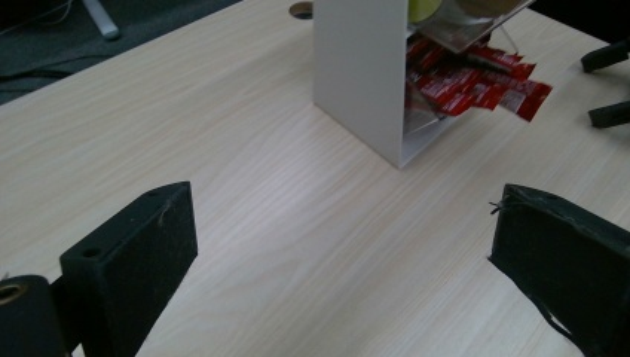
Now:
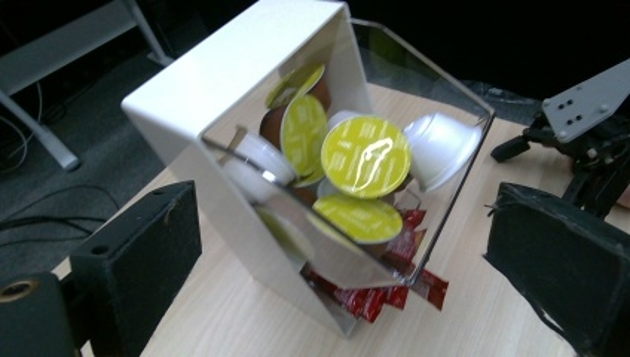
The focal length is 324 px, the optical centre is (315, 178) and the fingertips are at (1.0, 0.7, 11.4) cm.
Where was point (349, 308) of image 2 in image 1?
[435, 103]
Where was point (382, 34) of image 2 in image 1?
out of view
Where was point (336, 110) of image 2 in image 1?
out of view
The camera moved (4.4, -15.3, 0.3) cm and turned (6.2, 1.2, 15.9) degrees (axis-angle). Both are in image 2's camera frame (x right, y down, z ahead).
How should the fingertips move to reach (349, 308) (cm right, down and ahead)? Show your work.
Same point in image 1: (435, 103)
Lens distortion: small
Without the rotation = (435, 103) rotated by (-6.2, -1.2, -15.9) degrees = (405, 111)
Disparity in y = 111 - 308 = -197 px
Pixels from centre = 111 - 178 = -67 px
Depth = (focal length * move down - pixels from centre * move ahead) / disparity = (324 * (-15.3) - (-67) * 0.3) / (-197) = (-4957.2 - (-20.1)) / (-197) = -4937.1 / (-197) = 25.1 cm
Right of the camera = (x - centre x) * depth / focal length = (349 - 315) * 25.1 / 324 = 2.6 cm
Down from the camera = (y - centre y) * depth / focal length = (308 - 178) * 25.1 / 324 = 10.1 cm
From the fingertips = (right, down, depth) - fingertips = (2.6, 10.1, 25.1) - (1.0, 0.7, 11.4) = (1.6, 9.4, 13.7) cm
Would closing now pinch that exact spot? no
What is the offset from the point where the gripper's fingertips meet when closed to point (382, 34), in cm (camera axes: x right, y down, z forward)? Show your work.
Same point in image 1: out of view, so can't triangulate
Estimated depth: about 20.5 cm
Right of the camera = (x - centre x) * depth / focal length = (382 - 315) * 20.5 / 324 = 4.2 cm
Down from the camera = (y - centre y) * depth / focal length = (34 - 178) * 20.5 / 324 = -9.1 cm
From the fingertips = (right, down, depth) - fingertips = (4.2, -9.1, 20.5) - (1.0, 0.7, 11.4) = (3.2, -9.8, 9.1) cm
Would closing now pinch that exact spot? no
